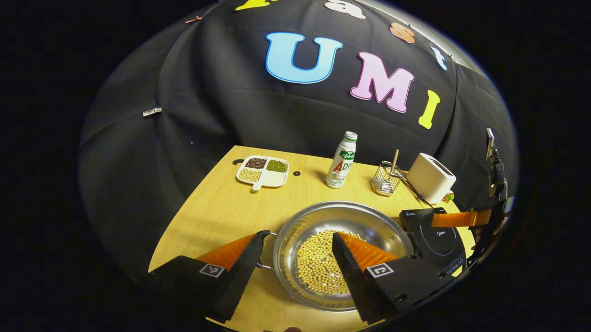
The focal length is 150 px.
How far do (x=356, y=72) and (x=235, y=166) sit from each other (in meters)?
0.683

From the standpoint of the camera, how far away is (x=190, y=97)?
0.455 metres

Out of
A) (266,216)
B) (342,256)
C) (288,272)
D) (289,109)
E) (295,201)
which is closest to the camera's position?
(342,256)

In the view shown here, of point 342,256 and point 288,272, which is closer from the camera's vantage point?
point 342,256

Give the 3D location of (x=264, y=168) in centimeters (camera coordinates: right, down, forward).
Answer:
(-10.1, -0.2, 47.9)

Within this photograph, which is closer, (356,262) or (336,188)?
(356,262)

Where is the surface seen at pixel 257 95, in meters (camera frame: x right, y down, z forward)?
(-0.157, -0.345, 0.524)

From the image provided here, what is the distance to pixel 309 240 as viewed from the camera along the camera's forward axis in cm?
29.1

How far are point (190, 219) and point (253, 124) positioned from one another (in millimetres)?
488

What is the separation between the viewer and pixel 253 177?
435 mm

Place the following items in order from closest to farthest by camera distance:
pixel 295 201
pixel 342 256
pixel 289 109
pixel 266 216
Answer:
pixel 342 256
pixel 266 216
pixel 295 201
pixel 289 109

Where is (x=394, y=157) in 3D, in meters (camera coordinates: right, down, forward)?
(0.383, -0.049, 0.479)

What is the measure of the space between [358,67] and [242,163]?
678 mm

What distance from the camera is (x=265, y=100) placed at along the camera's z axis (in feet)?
1.783

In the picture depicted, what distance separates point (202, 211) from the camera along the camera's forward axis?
300 millimetres

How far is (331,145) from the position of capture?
0.680 m

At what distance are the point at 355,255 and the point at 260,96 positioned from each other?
635 mm

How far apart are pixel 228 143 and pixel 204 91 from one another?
0.986 ft

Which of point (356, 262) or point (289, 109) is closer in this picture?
point (356, 262)

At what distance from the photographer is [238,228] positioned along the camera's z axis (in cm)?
29.1

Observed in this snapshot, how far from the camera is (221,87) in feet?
1.536

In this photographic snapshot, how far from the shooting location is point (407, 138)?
669 mm

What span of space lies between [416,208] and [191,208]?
727 millimetres
